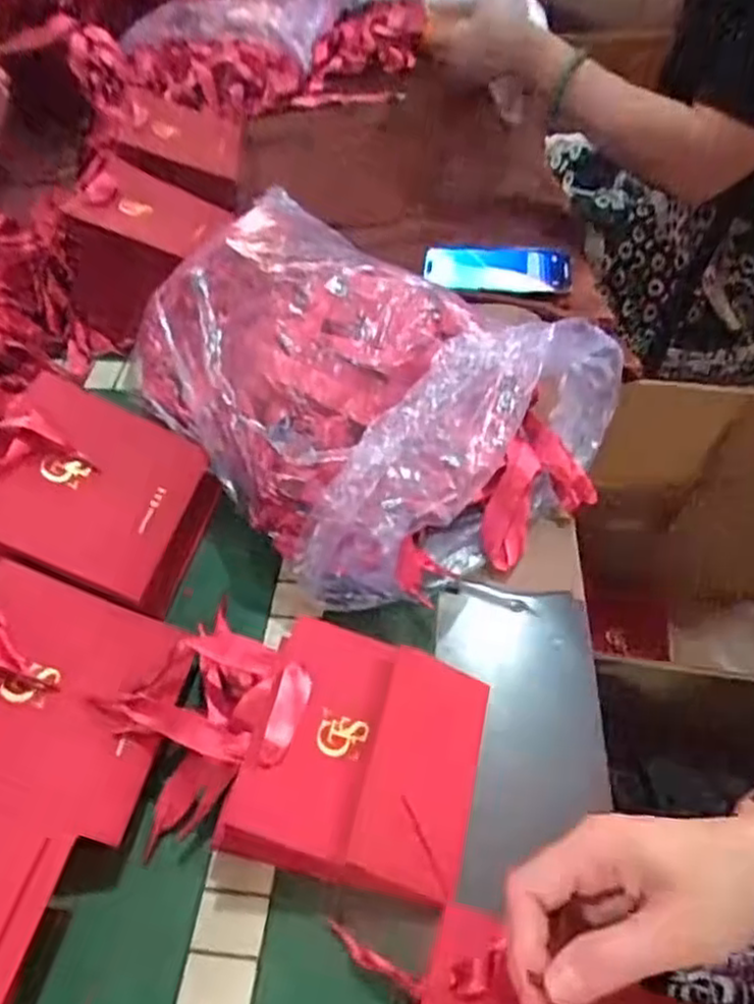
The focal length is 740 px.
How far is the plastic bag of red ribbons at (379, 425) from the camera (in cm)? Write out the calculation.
Endpoints: (147, 308), (595, 502)
Real size ≈ 40.9 cm
Size in pixels = sqrt((595 - 147)^2 + (502 - 308)^2) = 488 px
Distance from the camera = focal length * real size / size in pixels = 740 * 40.9 / 488 = 62.0 cm
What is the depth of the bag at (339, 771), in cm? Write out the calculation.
Endpoints: (163, 791), (459, 880)
Real size ≈ 19.5 cm
Size in pixels = sqrt((459 - 163)^2 + (880 - 791)^2) = 309 px
Distance from the camera = focal length * real size / size in pixels = 740 * 19.5 / 309 = 46.7 cm
